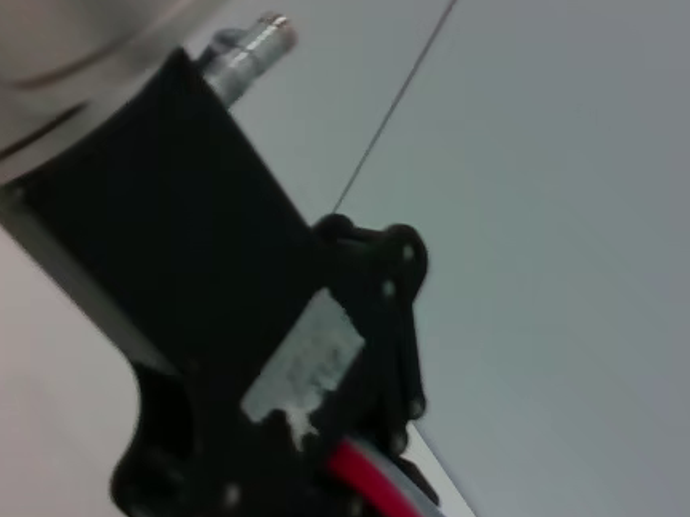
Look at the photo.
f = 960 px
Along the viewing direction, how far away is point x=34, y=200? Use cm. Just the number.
12.4
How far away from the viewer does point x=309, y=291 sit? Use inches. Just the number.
6.2
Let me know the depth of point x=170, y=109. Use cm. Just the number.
13.3
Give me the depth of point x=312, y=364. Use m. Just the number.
0.160
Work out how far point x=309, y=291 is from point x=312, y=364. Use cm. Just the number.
1.3
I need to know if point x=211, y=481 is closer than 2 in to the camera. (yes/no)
No.
